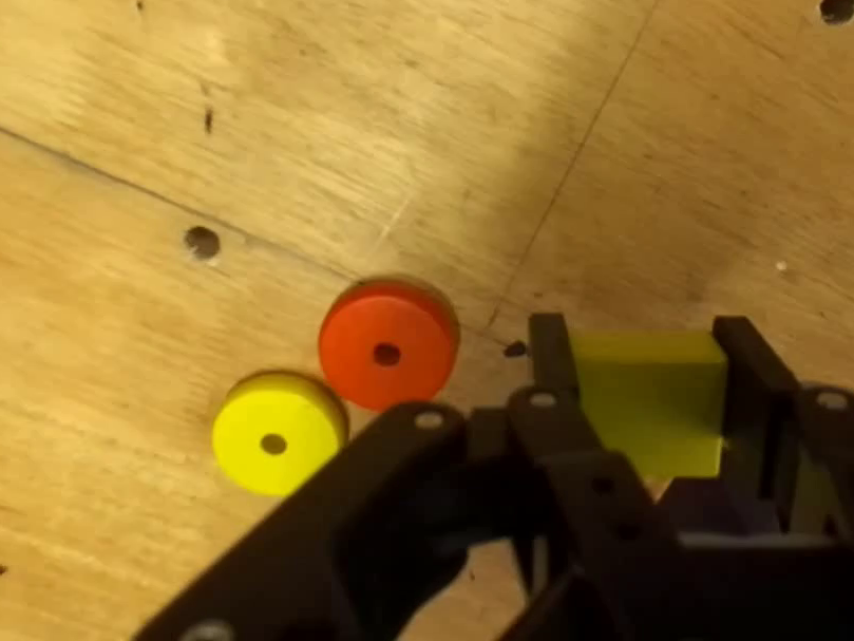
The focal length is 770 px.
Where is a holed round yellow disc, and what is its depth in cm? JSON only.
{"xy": [280, 415], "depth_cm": 20.7}
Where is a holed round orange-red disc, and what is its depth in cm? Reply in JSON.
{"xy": [364, 345], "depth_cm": 19.9}
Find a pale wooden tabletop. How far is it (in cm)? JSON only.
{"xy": [88, 7], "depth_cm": 17.8}
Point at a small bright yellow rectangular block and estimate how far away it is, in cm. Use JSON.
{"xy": [650, 397], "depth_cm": 15.3}
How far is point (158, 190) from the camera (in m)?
0.193
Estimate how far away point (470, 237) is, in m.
0.198
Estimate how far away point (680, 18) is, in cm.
17.9
